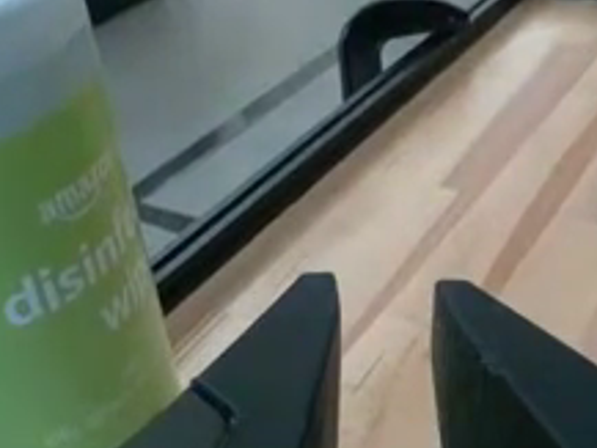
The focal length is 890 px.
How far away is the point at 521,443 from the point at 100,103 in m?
0.181

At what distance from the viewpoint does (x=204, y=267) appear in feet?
1.541

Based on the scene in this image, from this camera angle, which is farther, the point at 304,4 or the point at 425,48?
the point at 304,4

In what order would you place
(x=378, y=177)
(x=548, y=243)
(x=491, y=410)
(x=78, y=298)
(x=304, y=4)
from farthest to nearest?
(x=304, y=4), (x=378, y=177), (x=548, y=243), (x=78, y=298), (x=491, y=410)

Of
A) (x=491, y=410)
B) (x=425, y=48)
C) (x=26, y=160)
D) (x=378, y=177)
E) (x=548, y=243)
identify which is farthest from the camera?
(x=425, y=48)

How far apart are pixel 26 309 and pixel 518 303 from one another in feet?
0.851

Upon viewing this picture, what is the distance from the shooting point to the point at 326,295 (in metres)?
0.102

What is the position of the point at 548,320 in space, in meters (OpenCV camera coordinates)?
(0.113, 0.043, 0.406)

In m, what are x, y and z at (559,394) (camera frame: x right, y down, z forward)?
(0.022, 0.014, 0.075)

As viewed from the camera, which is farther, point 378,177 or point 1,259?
point 378,177

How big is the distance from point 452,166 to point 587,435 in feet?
1.568

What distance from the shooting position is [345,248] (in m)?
0.477

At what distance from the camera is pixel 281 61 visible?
9.577 feet

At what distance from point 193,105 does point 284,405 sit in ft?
8.763

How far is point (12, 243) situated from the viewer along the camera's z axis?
0.706 ft

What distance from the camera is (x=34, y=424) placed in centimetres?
24.0

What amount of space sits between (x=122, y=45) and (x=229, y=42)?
43.3 cm

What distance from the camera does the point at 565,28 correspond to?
69.8cm

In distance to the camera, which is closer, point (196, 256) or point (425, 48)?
point (196, 256)

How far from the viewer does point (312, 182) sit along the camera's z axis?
54.2 cm

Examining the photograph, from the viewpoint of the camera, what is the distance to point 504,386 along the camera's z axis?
77mm

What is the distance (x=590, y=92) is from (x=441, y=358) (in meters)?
0.540

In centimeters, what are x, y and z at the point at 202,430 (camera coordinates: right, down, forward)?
(-0.7, 1.6, 6.9)
